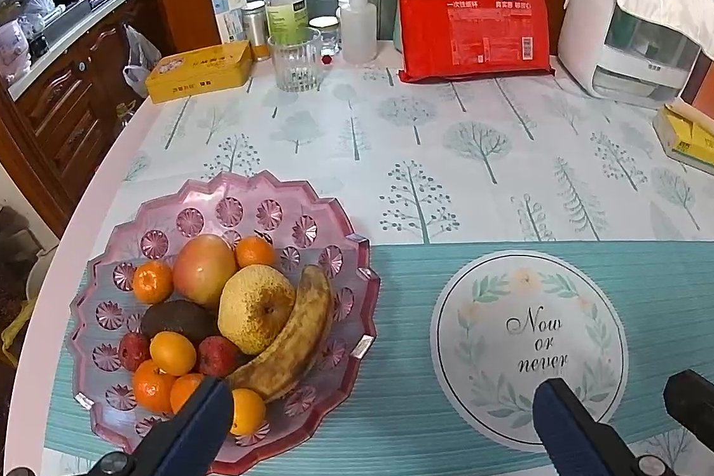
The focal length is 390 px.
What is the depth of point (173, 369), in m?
0.25
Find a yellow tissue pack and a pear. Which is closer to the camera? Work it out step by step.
Yellow tissue pack: at (691, 142), depth ≈ 46.8 cm
Pear: at (255, 307), depth ≈ 28.2 cm
Depths: 28.2 < 46.8
Closer to the camera: pear
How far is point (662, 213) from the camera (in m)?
0.44
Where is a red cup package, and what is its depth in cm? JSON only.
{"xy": [473, 35], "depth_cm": 52.0}
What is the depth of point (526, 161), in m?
0.48
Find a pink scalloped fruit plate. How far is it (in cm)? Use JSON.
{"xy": [260, 210], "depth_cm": 36.2}
